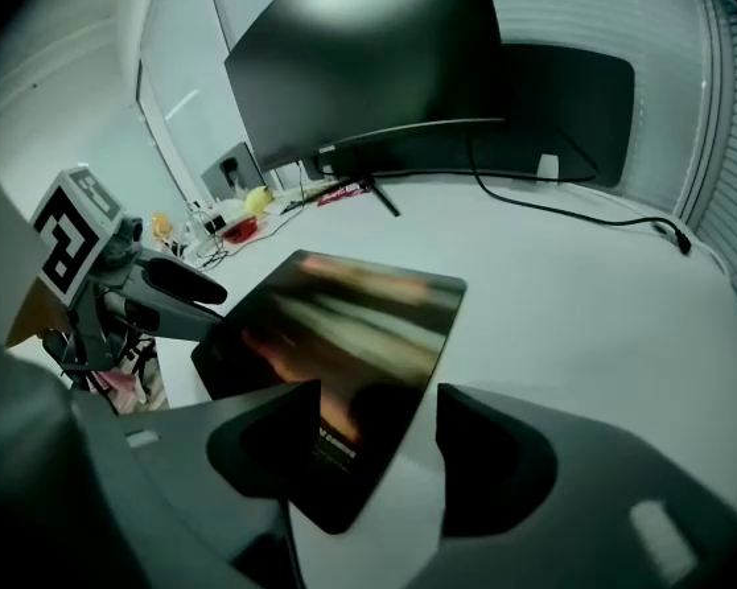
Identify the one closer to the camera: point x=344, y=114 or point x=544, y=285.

point x=544, y=285

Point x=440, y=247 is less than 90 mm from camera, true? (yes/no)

no

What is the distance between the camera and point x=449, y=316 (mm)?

146 mm

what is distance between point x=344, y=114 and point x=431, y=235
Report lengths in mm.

253 mm

